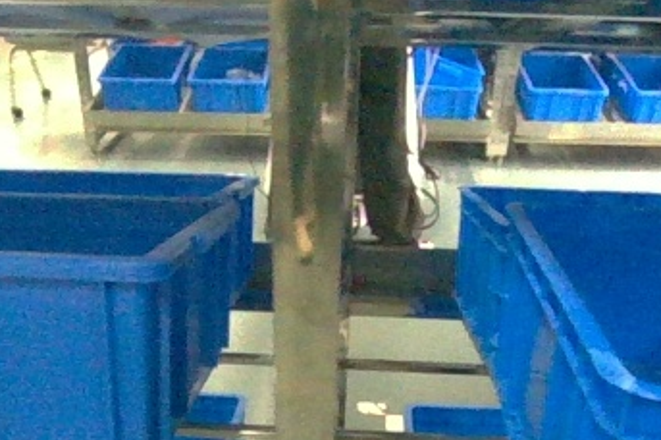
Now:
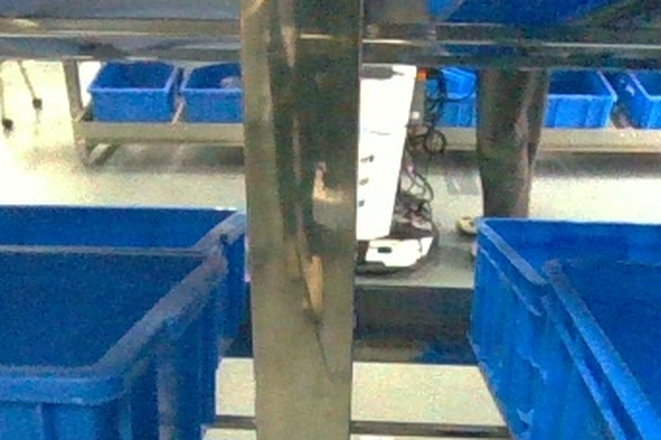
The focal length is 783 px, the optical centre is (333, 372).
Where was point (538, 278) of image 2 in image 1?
[504, 220]
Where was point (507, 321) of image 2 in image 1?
[480, 261]
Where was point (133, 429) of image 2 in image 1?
[171, 319]
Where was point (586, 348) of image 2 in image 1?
[533, 258]
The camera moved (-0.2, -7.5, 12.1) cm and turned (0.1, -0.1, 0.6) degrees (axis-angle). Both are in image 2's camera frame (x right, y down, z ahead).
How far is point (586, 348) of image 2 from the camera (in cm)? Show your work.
Match in image 1: (533, 258)
Lens distortion: small
Corrected for the turn = (533, 258) rotated by (-0.1, 0.1, -0.6) degrees = (533, 257)
Shift in y = 257 - 348 = -91 px
Pixels from centre = 257 - 372 = -115 px
Depth = (focal length * move down - pixels from centre * move ahead) / shift = (783 * (-7.5) - (-115) * 12.1) / (-91) = (-5872.5 - (-1391.5)) / (-91) = -4481 / (-91) = 49.2 cm
